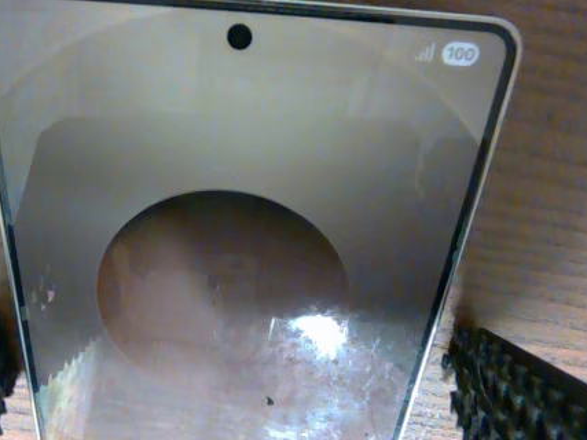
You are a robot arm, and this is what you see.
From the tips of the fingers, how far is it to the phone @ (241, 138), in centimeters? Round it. about 5 centimeters
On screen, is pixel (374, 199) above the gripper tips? yes
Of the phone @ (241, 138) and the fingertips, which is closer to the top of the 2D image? the phone @ (241, 138)
